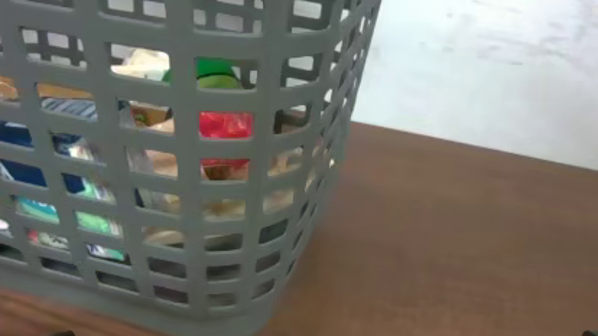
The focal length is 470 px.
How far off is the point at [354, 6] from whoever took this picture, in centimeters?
I'd estimate 22 centimeters.
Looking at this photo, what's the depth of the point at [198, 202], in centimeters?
Its depth is about 22 centimeters.
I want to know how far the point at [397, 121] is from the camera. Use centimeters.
61 centimeters or so.
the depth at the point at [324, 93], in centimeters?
22 centimeters.
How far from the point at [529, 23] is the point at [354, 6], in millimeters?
382 millimeters
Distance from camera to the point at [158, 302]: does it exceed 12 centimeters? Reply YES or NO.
YES
